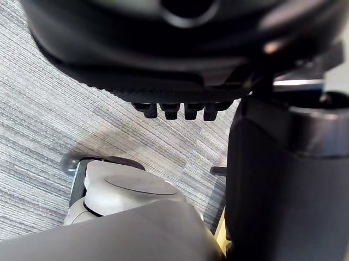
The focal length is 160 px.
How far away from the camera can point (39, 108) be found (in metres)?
0.35

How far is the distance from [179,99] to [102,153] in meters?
0.39

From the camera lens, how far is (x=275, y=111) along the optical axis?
46 millimetres

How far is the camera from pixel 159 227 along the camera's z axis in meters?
0.08

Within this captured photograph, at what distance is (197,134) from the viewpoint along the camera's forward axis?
526mm

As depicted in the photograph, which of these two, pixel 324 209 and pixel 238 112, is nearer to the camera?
pixel 324 209

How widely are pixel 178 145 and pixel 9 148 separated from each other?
38.2 cm

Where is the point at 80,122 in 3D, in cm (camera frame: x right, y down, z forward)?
(-23.5, -3.9, 38.2)

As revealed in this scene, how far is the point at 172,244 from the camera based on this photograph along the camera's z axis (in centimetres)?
6.9

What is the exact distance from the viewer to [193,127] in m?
0.52

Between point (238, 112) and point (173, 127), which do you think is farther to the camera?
point (173, 127)

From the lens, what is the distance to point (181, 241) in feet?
0.24

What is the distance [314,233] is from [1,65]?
0.52 m

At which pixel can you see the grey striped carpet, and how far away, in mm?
(59, 108), 366 mm

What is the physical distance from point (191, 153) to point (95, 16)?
487 mm

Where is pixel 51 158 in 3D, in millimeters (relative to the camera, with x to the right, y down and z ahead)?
(-288, 44, 361)

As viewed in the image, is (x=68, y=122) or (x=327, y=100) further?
(x=68, y=122)

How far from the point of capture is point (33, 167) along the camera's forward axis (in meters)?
0.35
